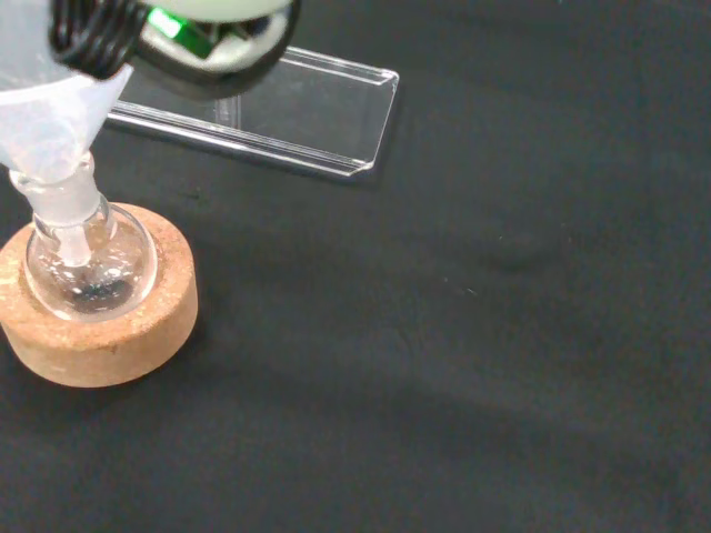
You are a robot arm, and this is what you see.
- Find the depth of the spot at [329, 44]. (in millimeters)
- The camera is 466 mm from the spot at [329, 44].
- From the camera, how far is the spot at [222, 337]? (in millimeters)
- Maybe 305 mm.
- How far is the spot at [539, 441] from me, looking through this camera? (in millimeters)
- About 293 mm.
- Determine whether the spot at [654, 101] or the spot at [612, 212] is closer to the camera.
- The spot at [612, 212], I think.
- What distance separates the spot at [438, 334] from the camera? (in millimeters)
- It's about 321 mm away.
